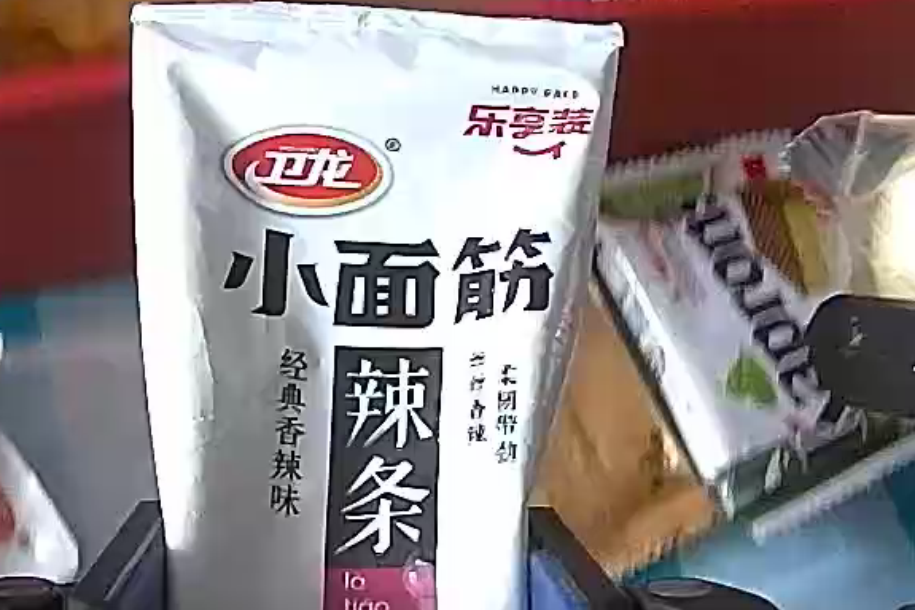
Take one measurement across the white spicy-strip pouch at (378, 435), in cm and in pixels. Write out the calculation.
Actual span ≈ 4.6 cm
Endpoints: (152, 430), (542, 440)
Span in the image = √((542 − 152)² + (440 − 430)²) = 390 px
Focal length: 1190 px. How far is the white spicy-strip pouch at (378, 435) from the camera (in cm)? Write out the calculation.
Depth = focal length × actual span / span in the image = 1190 × 4.6 / 390 = 14.0 cm
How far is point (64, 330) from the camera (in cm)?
23.7
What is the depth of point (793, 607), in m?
0.232
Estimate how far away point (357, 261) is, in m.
0.142
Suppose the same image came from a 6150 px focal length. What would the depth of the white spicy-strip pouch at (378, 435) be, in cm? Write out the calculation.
Depth = focal length × actual span / span in the image = 6150 × 4.6 / 390 = 72.5 cm
